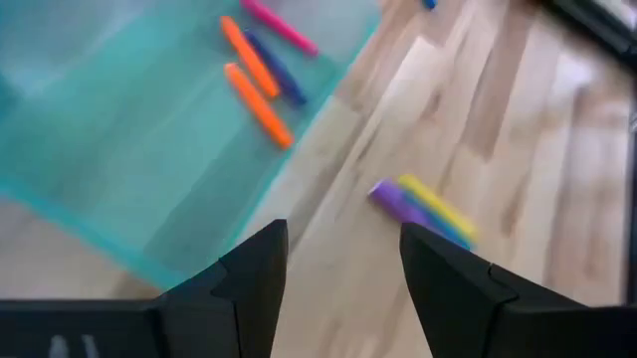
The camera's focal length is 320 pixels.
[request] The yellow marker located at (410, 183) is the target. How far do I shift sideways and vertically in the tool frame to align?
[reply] 6.8 cm right; 4.3 cm down
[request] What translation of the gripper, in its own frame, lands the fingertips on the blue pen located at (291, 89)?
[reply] 3.7 cm left; 3.5 cm up; 19.3 cm forward
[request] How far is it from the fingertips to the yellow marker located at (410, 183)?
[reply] about 18.9 cm
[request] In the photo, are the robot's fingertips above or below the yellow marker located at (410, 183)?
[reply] below
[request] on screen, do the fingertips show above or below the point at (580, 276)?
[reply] above
